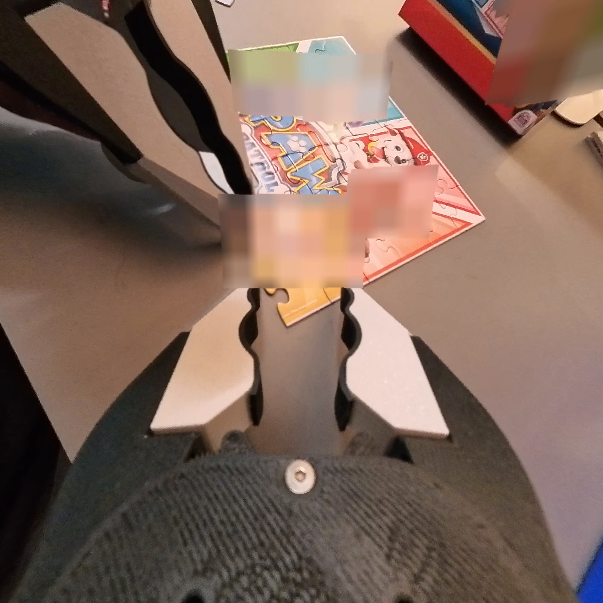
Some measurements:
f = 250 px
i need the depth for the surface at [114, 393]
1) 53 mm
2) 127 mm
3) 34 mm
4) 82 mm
2
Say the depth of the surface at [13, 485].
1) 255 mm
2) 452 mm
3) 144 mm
3
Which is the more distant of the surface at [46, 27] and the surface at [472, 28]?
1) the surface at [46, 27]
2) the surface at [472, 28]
2
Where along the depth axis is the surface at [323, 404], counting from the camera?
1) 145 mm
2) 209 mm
1
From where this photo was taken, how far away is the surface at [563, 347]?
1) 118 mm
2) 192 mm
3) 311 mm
2
